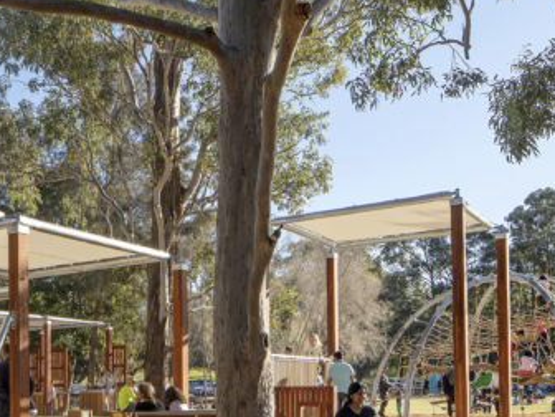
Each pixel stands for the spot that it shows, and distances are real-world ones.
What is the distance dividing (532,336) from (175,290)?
12.6 m

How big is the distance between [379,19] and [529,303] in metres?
34.3

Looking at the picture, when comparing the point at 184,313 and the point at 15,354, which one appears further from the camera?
the point at 184,313

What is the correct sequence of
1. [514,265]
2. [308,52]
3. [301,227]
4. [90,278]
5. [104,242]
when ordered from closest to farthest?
[104,242], [301,227], [308,52], [90,278], [514,265]

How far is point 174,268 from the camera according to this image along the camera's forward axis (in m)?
13.4

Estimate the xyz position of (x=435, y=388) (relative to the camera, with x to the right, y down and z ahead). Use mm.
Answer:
(8635, 9989, 48058)

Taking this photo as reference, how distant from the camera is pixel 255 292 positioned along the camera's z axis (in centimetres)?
529

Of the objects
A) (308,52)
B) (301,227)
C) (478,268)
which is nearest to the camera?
(301,227)

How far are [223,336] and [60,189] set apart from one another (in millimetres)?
28946

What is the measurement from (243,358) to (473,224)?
9.96 m

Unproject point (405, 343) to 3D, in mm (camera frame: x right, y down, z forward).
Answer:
(8164, 8771, 56024)

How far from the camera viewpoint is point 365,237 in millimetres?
16417

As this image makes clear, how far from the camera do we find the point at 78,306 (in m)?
32.7

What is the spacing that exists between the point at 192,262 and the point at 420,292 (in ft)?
129

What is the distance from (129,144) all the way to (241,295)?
1694 centimetres

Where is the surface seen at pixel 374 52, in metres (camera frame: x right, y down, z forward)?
(1.29, -2.13, 12.10)

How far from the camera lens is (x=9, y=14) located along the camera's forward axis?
19.7 metres

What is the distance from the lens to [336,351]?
47.2ft

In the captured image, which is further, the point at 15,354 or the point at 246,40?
the point at 15,354

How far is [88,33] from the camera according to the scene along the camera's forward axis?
19.6 meters

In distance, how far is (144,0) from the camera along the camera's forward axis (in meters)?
8.73

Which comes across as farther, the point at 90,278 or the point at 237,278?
the point at 90,278

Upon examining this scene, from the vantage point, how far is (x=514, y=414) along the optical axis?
26.4 m
